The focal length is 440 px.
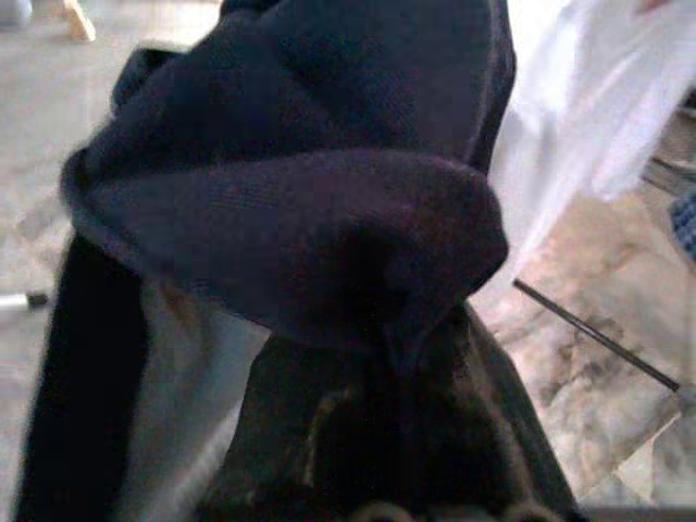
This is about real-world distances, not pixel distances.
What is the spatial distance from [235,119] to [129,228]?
0.89 inches

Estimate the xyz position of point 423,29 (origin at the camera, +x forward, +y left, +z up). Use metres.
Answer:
(0.073, -0.012, 0.037)

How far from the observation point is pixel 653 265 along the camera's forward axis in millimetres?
1063

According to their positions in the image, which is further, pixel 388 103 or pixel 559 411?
pixel 559 411

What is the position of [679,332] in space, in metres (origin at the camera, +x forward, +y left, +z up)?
(0.948, -0.709, -0.169)

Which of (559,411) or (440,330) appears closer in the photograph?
(440,330)

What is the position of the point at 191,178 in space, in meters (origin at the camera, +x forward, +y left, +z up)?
(0.061, 0.022, 0.010)

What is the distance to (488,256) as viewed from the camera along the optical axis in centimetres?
6.5

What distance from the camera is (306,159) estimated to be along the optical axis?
0.060 meters

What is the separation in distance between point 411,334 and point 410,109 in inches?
1.41

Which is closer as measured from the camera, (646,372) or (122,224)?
(122,224)

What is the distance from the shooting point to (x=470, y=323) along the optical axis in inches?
2.38

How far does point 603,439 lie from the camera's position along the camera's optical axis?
80.1cm

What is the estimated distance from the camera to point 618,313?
954 millimetres

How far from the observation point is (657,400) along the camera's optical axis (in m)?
0.846

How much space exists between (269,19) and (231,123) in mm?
20

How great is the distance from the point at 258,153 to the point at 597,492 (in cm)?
91.0

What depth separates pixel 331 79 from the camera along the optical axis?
0.070 meters

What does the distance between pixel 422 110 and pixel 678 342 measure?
1118 millimetres

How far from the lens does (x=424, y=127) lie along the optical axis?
71 millimetres

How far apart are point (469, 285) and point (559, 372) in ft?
3.032
